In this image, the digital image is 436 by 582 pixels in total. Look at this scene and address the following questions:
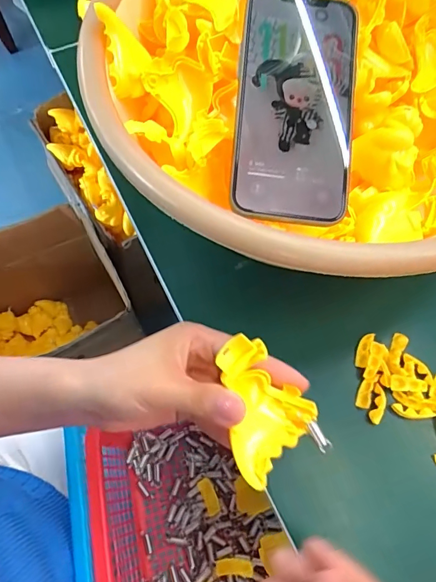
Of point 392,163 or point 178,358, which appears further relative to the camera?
point 392,163

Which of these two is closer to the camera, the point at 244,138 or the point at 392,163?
the point at 244,138

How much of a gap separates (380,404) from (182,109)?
10.53 inches

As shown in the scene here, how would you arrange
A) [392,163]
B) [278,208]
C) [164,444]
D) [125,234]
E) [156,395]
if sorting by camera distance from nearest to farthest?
[156,395]
[278,208]
[392,163]
[164,444]
[125,234]

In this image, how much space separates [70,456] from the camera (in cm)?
35.4

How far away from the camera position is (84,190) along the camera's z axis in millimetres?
829

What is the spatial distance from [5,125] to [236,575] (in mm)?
1536

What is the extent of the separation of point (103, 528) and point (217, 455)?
130 mm

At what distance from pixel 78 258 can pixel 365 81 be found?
84.4 centimetres

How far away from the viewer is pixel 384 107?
33.7 centimetres

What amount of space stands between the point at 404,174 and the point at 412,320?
20.3cm

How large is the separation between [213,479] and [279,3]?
413 mm

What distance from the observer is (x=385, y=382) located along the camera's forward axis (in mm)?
314

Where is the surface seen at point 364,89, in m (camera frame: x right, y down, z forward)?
(0.113, -0.156, 0.320)

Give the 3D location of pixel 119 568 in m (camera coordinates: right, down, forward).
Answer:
(-0.082, 0.232, 0.342)

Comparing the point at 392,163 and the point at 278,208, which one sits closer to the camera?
the point at 278,208

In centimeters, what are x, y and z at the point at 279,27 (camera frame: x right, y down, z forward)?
(4.2, -18.0, 28.1)

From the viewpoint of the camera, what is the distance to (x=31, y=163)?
1.357 metres

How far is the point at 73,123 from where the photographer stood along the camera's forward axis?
0.897 meters

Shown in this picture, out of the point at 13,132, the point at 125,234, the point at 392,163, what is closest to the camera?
the point at 392,163

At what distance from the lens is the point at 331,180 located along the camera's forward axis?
0.271m

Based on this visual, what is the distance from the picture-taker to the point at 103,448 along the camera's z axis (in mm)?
375

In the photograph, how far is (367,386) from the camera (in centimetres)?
31.2
